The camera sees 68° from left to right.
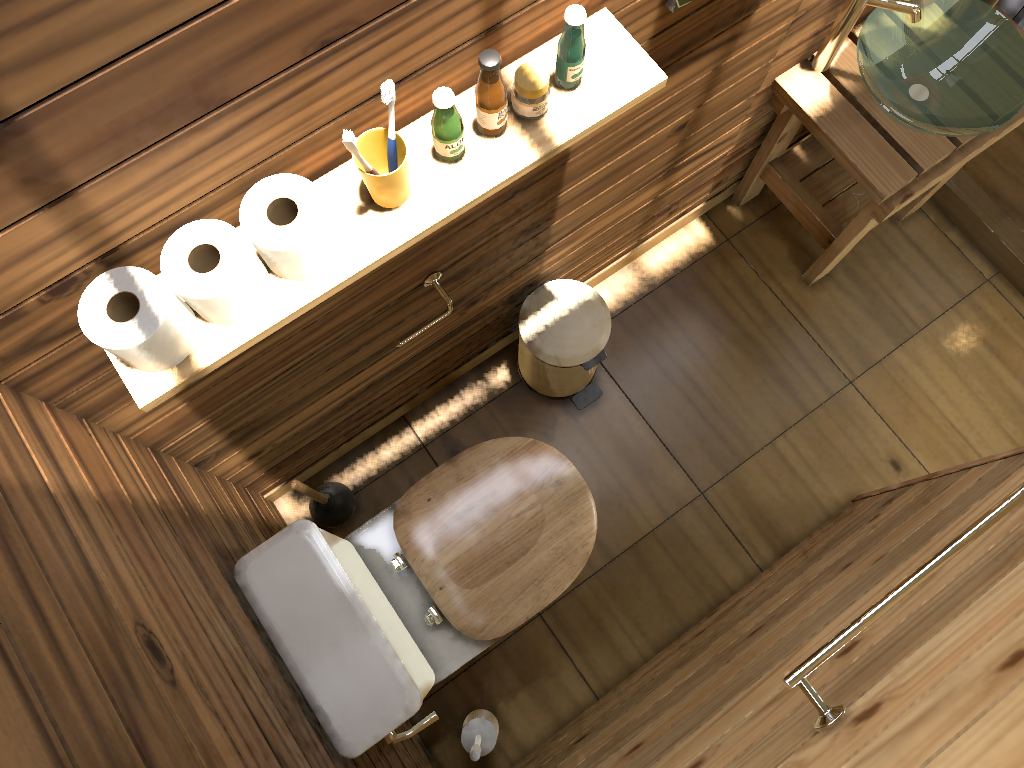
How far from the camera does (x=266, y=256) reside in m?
1.006

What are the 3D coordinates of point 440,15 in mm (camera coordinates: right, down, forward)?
(-93, -478, 989)

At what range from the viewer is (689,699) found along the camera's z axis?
4.991 ft

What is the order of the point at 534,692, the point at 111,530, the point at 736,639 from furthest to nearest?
the point at 534,692
the point at 736,639
the point at 111,530

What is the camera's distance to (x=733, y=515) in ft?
7.452

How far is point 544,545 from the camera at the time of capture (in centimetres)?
179.3

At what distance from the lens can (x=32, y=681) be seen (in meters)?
0.724

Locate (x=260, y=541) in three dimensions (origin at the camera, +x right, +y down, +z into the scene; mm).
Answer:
(-607, 380, 1841)

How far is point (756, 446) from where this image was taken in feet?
7.640

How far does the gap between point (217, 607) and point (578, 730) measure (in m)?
1.062

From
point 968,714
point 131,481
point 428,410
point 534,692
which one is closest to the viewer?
point 968,714

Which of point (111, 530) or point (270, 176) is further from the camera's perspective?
point (111, 530)

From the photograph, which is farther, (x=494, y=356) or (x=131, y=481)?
(x=494, y=356)

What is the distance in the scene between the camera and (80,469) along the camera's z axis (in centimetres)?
113.2

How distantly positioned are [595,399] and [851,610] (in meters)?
1.094

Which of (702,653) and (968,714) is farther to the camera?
(702,653)

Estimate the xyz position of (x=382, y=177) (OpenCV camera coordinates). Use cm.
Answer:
(-17.0, -27.2, 100.4)

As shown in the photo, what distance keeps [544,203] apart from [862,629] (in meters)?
1.072

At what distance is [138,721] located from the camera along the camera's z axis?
2.777 ft

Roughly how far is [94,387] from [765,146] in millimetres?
1880

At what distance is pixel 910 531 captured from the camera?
155.7 centimetres

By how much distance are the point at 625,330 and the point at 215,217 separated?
158.1 cm

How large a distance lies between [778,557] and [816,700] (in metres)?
1.316
